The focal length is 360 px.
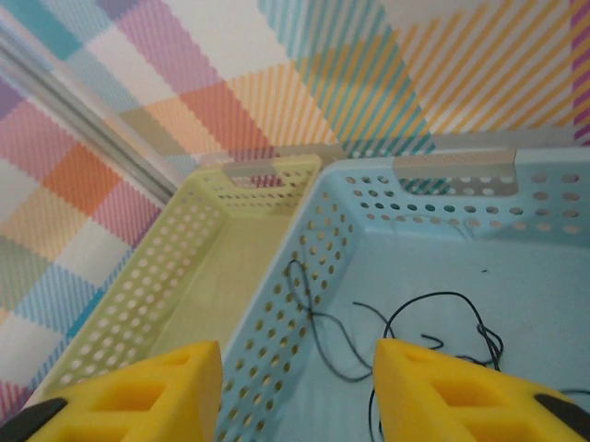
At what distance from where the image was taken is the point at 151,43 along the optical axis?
1.140 feet

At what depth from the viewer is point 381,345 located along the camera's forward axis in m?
0.084

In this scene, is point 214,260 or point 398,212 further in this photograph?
point 214,260

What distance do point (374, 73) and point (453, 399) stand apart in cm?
23.1

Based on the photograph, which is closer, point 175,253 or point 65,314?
point 175,253

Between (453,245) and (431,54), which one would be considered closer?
(431,54)

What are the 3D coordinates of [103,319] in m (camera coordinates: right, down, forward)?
(-0.198, 0.103, 0.381)

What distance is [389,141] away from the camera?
30.3cm

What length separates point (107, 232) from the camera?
0.621 meters

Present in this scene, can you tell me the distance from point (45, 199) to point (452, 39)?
584mm

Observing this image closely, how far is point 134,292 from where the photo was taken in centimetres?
40.5

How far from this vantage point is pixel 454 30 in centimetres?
20.5

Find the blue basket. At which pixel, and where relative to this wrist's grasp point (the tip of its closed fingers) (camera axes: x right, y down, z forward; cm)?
(516,239), offset (16.3, -2.2, 16.9)

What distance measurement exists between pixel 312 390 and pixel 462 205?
181mm

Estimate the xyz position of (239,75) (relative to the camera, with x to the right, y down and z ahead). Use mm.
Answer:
(-46, -132, 326)

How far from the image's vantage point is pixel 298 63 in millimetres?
281

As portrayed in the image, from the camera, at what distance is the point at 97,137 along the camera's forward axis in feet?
1.893

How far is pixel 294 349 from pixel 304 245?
8.5 cm

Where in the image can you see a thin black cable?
(433, 295)
